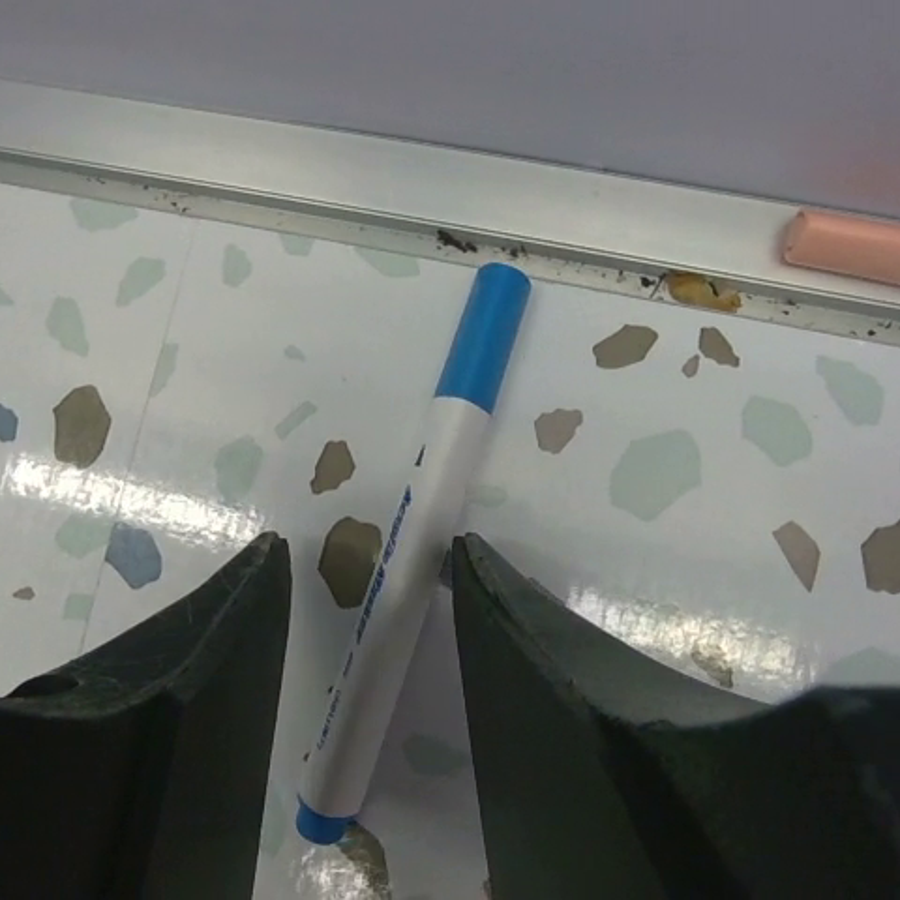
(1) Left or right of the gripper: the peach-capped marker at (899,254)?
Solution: right
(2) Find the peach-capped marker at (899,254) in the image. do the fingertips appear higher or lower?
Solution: lower
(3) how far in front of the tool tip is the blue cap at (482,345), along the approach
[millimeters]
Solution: 34 millimeters
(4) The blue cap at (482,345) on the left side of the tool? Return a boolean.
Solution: false
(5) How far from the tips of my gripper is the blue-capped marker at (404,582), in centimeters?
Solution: 1.0 centimeters
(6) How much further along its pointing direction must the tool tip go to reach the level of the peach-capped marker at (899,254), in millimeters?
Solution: 57 millimeters
